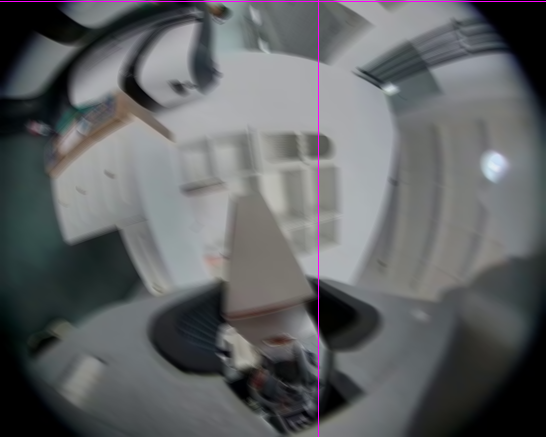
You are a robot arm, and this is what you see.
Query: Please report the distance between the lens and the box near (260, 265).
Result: approximately 97 mm
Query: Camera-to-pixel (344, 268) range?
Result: approximately 1547 mm
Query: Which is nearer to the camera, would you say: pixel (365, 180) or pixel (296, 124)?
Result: pixel (296, 124)
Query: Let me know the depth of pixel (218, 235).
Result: approximately 994 mm
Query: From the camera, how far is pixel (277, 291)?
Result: approximately 77 mm
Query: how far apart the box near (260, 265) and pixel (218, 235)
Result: approximately 996 mm
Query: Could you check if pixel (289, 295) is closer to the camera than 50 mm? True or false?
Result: false
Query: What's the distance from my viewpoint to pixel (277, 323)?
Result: approximately 80 mm
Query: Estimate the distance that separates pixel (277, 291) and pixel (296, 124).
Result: approximately 1194 mm
